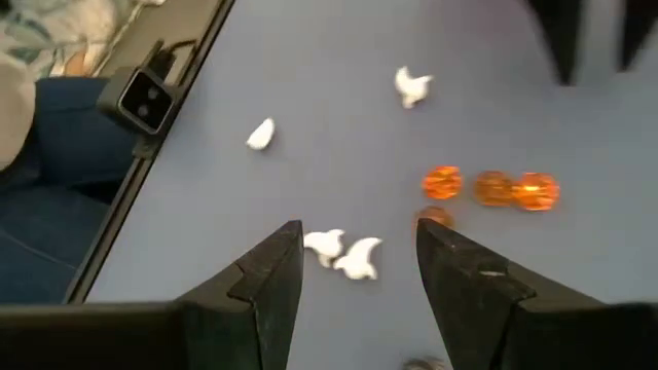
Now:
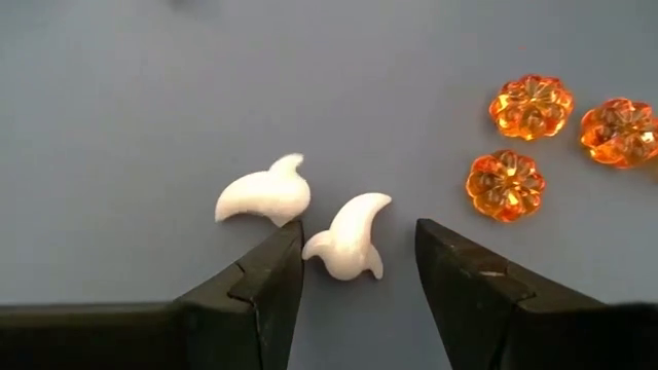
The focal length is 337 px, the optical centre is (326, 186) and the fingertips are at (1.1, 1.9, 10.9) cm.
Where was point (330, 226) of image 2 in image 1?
[349, 254]
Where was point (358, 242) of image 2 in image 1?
[363, 263]
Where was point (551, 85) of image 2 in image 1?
[452, 169]
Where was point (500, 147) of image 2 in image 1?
[433, 203]
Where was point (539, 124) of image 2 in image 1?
[450, 189]
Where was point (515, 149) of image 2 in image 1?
[438, 204]
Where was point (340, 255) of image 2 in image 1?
[353, 266]
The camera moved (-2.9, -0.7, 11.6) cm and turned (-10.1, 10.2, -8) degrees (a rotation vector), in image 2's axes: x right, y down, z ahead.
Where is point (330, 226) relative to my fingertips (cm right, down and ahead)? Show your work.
Same point in image 1: (349, 254)
Lens distortion: small
With the camera's turn undone = (349, 254) rotated by (10.1, -10.2, 8) degrees = (284, 192)
Shift in x = 284 - 330 = -46 px
Pixels from centre = 284 - 326 = -42 px
Depth = (focal length × move right - pixels from centre × move ahead) / shift = (337 × (-2.9) - (-42) × 11.6) / (-46) = (-977.3 - (-487.2)) / (-46) = -490.1 / (-46) = 10.7 cm
Right of the camera = (x - centre x) × depth / focal length = (330 - 326) × 10.7 / 337 = 0.1 cm
Down from the camera = (y - centre y) × depth / focal length = (226 - 186) × 10.7 / 337 = 1.3 cm
Offset = (right, down, depth) - fingertips = (0.1, 1.3, 10.7) - (1.1, 1.9, 10.9) = (-1.0, -0.6, -0.2) cm
Between the fingers? yes
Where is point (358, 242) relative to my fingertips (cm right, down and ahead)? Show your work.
Same point in image 1: (363, 263)
Lens distortion: small
With the camera's turn undone = (363, 263) rotated by (10.1, -10.2, 8) degrees = (296, 202)
Shift in x = 296 - 358 = -62 px
Pixels from centre = 296 - 326 = -30 px
Depth = (focal length × move right - pixels from centre × move ahead) / shift = (337 × (-2.9) - (-30) × 11.6) / (-62) = (-977.3 - (-348)) / (-62) = -629.3 / (-62) = 10.1 cm
Right of the camera = (x - centre x) × depth / focal length = (358 - 326) × 10.1 / 337 = 1.0 cm
Down from the camera = (y - centre y) × depth / focal length = (242 - 186) × 10.1 / 337 = 1.7 cm
Offset = (right, down, depth) - fingertips = (1.0, 1.7, 10.1) - (1.1, 1.9, 10.9) = (-0.1, -0.2, -0.8) cm
Between the fingers? yes
